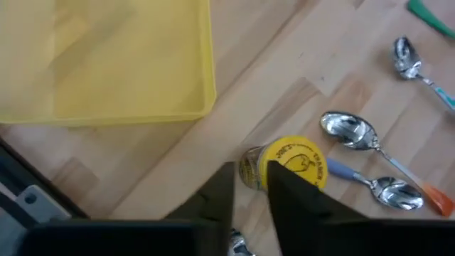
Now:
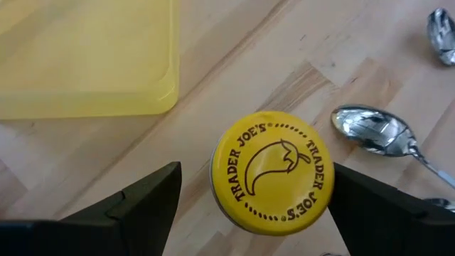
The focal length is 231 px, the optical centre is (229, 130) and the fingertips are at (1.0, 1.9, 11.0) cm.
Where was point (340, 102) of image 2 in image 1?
[326, 107]
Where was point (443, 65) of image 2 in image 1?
[402, 79]
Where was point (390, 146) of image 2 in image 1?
[360, 142]
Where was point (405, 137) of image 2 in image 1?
[370, 135]
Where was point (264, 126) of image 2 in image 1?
[290, 146]
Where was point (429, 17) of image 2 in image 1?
[393, 44]
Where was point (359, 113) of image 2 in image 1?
[339, 116]
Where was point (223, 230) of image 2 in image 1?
[245, 203]
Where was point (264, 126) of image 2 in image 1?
[291, 146]
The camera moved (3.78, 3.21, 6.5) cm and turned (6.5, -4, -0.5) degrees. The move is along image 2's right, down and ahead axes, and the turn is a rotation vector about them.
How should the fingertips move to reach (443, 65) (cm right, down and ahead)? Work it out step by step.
Same point in image 1: (402, 79)
Lens distortion: small
With the camera's turn undone = (402, 79) rotated by (-6.5, 4, 0.5) degrees = (425, 105)
Shift in y = 105 − 65 = 40 px
Pixels from centre = 105 − 130 = -25 px
Depth = (focal length × move down − pixels from centre × move ahead) / shift = (231 × 3.21 − (-25) × 6.5) / 40 = (741.51 − (-162.5)) / 40 = 904.01 / 40 = 22.6 cm
Right of the camera ≈ 21.2 cm
Down from the camera ≈ -6.4 cm
Offset = (right, down, depth) − fingertips = (21.2, -6.4, 22.6) − (1.0, 1.9, 11.0) = (20.2, -8.3, 11.6) cm
Between the fingers? no
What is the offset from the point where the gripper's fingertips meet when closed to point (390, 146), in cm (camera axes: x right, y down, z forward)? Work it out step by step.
Same point in image 1: (360, 142)
Lens distortion: small
With the camera's turn undone = (360, 142) rotated by (-6.5, 4, 0.5) degrees = (384, 171)
Shift in y = 171 − 146 = 25 px
Pixels from centre = 171 − 130 = 41 px
Depth = (focal length × move down − pixels from centre × move ahead) / shift = (231 × 3.21 − 41 × 6.5) / 25 = (741.51 − 266.5) / 25 = 475.01 / 25 = 19.0 cm
Right of the camera ≈ 13.4 cm
Down from the camera ≈ 1.4 cm
Offset = (right, down, depth) − fingertips = (13.4, 1.4, 19.0) − (1.0, 1.9, 11.0) = (12.4, -0.5, 8.0) cm
Between the fingers? no
